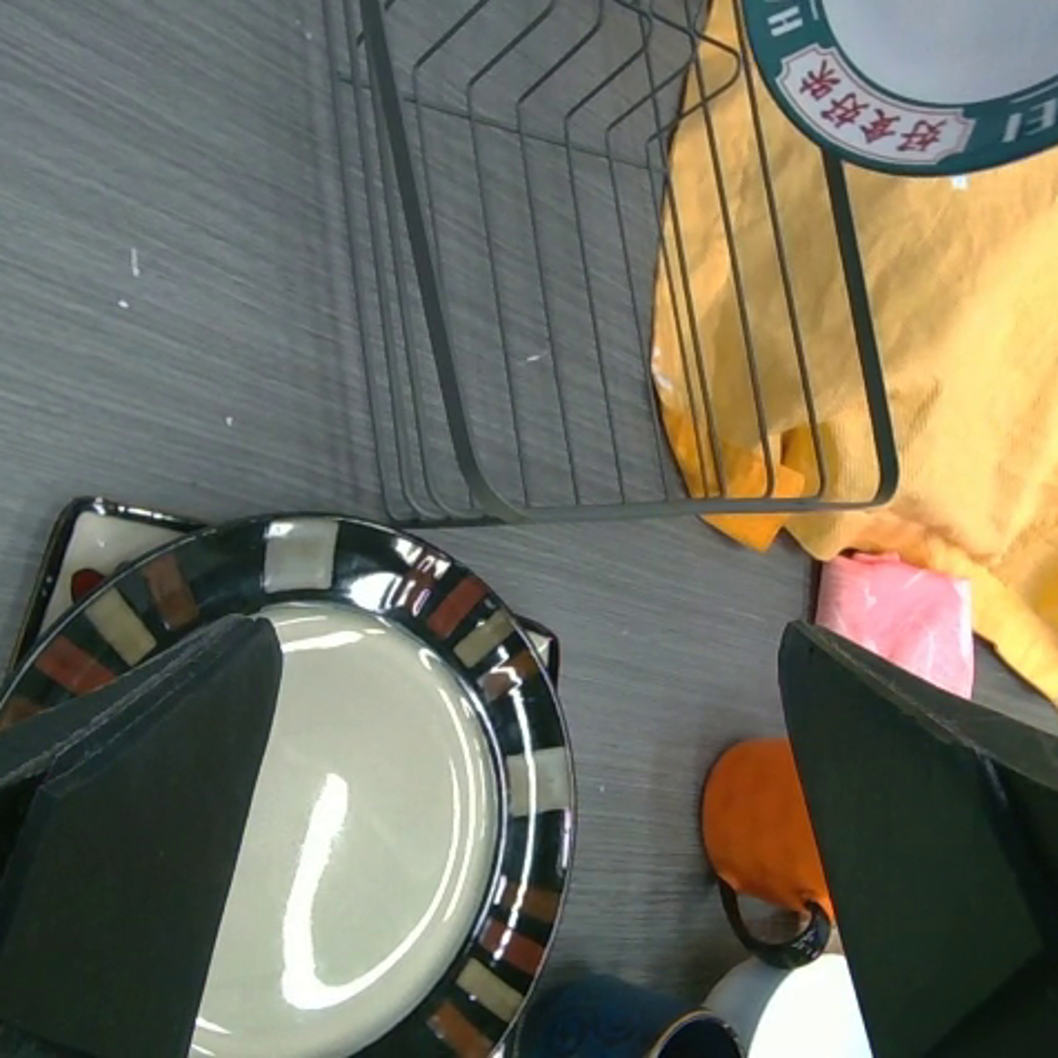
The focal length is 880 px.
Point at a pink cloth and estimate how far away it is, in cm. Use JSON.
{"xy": [892, 607], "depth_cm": 54.2}
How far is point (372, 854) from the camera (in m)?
0.325
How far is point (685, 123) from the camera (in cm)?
53.3
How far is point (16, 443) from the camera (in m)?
0.291
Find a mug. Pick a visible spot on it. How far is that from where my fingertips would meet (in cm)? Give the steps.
Where the fingertips would meet: at (527, 636), depth: about 14.9 cm
Mug: at (759, 836), depth: about 42.8 cm
Ahead = object depth - fingertip depth = 42.8 - 14.9 = 27.9 cm
Right of the fingertips: about 10.8 cm
Down from the fingertips: about 13.3 cm
Straight-line distance = sqrt(ahead^2 + right^2 + down^2) = sqrt(27.9^2 + 10.8^2 + 13.3^2) = 32.7 cm
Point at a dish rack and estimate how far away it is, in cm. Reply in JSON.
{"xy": [503, 118], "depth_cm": 45.2}
